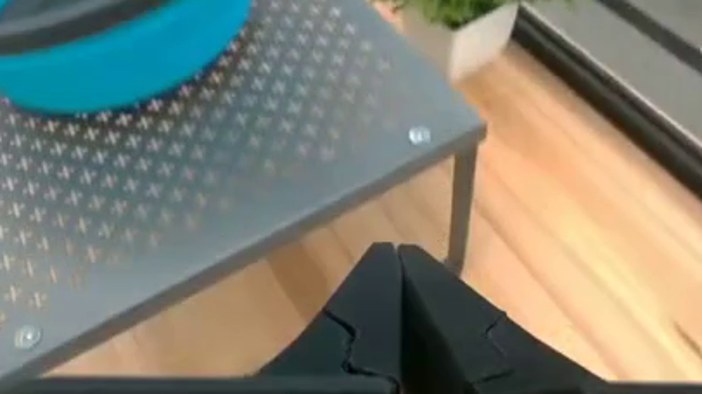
> what depth is pixel (173, 294) at
I need it in inches.
Approximately 8.5 inches.
> what depth is pixel (42, 296) at
I need it in inches.
Approximately 8.4 inches.
> what depth is pixel (548, 204) at
I need it in inches.
Approximately 15.4 inches.
> what depth is pixel (120, 199) at
I need it in inches.
Approximately 9.3 inches.
> what depth is pixel (424, 87) at
I need it in inches.
Approximately 10.1 inches.
